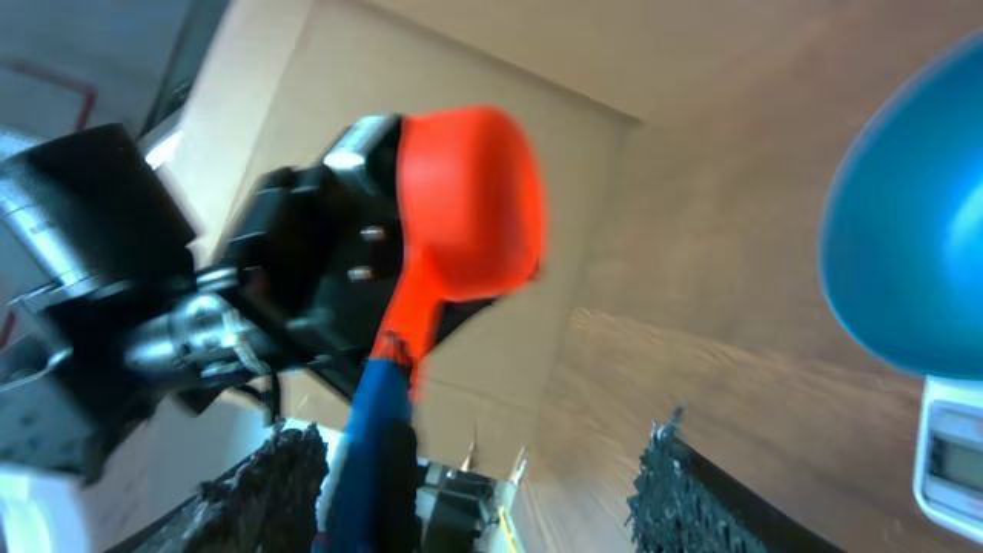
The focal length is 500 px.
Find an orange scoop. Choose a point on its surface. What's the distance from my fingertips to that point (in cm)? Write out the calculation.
Where the fingertips would meet: at (486, 457), depth: about 9.5 cm
Orange scoop: at (469, 185), depth: about 14.3 cm
Ahead = object depth - fingertip depth = 14.3 - 9.5 = 4.8 cm
Right of the fingertips: about -0.5 cm
Down from the fingertips: about -6.0 cm
Distance = sqrt(ahead^2 + right^2 + down^2) = sqrt(4.8^2 + (-0.5)^2 + (-6.0)^2) = 7.7 cm
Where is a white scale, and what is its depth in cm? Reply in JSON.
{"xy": [949, 427], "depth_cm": 26.7}
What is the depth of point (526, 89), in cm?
93.7
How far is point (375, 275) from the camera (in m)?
0.19
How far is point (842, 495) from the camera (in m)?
0.33
